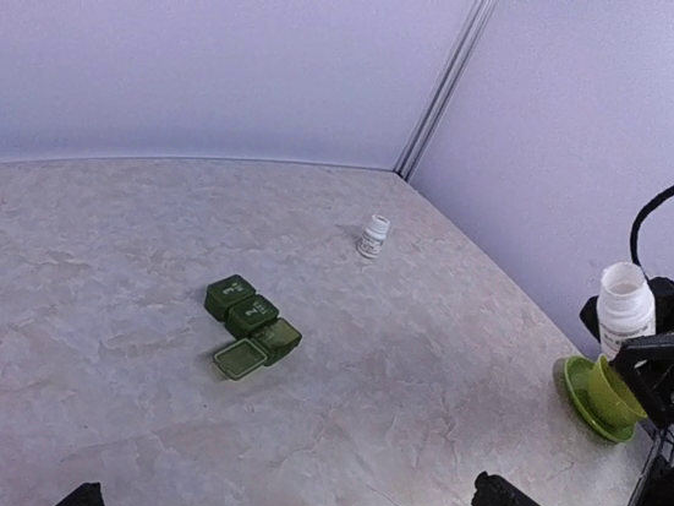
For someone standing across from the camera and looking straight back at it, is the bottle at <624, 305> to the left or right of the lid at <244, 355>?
Left
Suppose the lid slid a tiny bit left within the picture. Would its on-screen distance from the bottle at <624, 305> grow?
Yes
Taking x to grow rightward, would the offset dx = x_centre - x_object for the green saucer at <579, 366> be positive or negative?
Negative
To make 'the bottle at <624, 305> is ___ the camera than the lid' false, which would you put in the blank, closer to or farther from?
Farther from
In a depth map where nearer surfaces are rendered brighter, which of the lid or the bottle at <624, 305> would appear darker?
The lid
